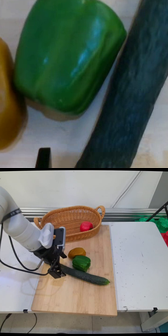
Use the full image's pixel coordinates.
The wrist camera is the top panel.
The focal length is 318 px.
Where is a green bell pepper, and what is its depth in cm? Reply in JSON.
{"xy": [69, 48], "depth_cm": 20.1}
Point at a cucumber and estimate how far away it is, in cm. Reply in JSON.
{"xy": [146, 81], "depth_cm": 22.1}
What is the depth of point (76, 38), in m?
0.201
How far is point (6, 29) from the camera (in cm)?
27.7
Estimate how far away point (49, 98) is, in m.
0.207
